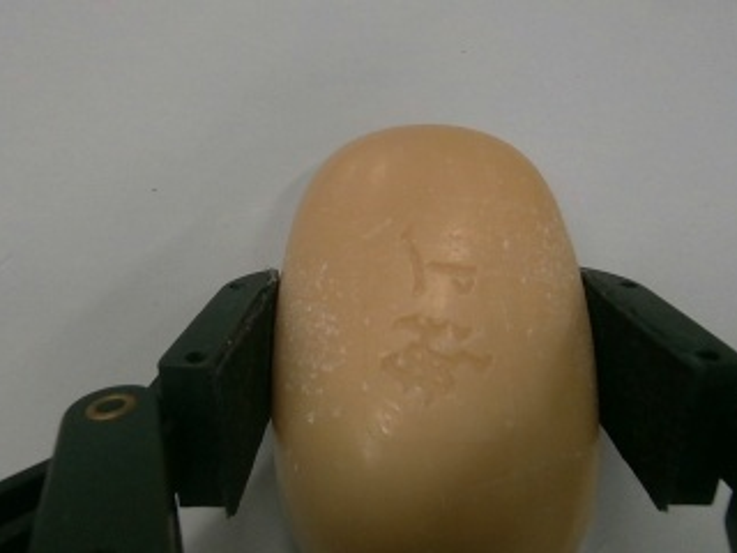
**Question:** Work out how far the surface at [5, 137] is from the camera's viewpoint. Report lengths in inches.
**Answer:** ~5 in

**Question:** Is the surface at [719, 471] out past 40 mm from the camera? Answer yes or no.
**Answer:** Yes

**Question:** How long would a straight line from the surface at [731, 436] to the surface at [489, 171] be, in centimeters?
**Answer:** ~5 cm

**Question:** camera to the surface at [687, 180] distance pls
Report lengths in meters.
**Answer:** ~0.12 m

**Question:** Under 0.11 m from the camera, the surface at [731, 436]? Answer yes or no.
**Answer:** Yes

